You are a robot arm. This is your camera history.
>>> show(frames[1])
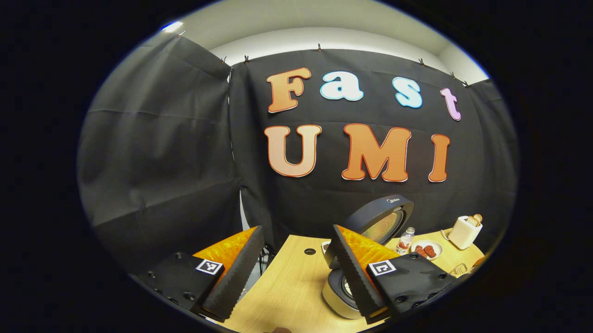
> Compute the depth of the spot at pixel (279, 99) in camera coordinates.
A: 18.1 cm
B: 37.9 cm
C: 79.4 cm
C
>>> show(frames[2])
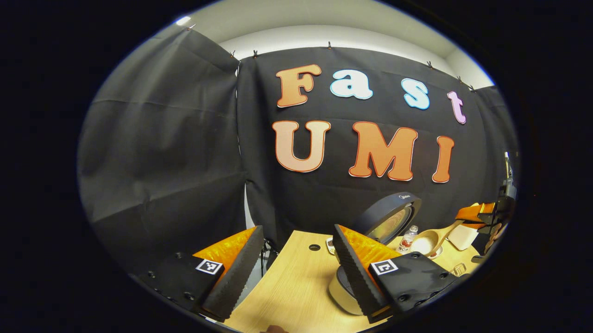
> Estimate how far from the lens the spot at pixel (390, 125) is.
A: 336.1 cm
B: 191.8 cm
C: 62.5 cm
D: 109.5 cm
C
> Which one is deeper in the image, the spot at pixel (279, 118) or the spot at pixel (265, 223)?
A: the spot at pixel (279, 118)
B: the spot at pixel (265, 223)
B
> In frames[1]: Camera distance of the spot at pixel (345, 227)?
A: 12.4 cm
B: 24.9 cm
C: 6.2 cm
B
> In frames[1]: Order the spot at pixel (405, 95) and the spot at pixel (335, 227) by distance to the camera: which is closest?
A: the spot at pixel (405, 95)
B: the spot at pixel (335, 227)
B
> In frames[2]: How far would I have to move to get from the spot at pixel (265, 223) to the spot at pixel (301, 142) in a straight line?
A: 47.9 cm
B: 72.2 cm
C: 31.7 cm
B
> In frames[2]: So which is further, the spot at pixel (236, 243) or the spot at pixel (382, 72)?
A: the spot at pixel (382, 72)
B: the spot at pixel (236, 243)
A
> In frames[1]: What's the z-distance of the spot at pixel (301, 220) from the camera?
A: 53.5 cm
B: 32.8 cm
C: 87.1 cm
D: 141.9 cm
C
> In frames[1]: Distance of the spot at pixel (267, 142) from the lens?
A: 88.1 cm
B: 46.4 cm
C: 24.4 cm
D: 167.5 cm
A
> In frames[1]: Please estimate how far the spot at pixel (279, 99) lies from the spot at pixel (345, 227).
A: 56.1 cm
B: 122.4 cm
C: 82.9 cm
C
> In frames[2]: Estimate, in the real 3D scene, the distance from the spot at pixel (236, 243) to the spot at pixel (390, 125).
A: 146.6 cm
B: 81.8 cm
B
